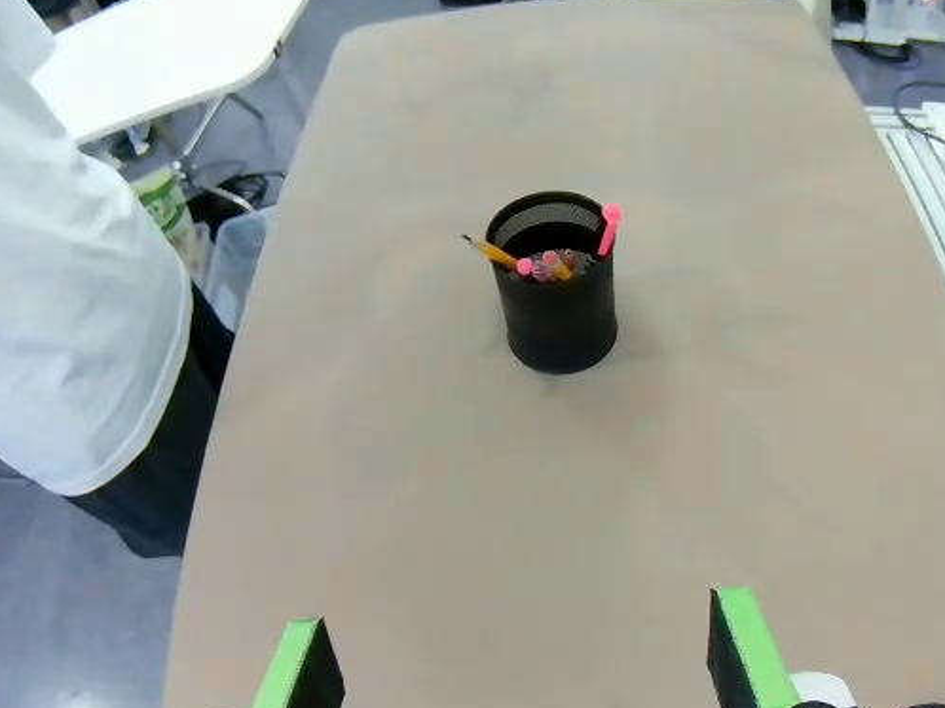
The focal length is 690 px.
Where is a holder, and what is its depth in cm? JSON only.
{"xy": [556, 310], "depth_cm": 42.6}
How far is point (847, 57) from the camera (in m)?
2.09
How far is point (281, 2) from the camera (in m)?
0.91
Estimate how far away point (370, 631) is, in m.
0.42
